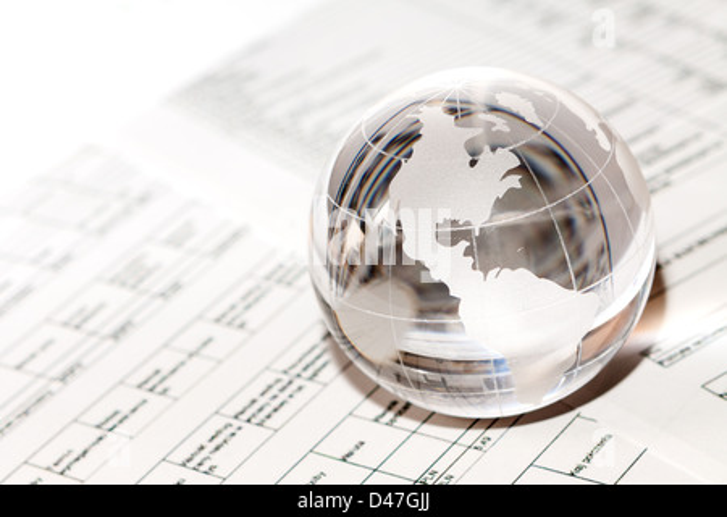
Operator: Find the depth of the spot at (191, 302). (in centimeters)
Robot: 35.3cm
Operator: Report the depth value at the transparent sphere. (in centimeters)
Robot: 26.2cm
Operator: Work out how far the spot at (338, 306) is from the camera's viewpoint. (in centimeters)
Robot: 28.3cm
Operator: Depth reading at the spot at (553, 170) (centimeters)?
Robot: 26.6cm
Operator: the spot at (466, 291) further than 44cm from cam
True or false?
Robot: False
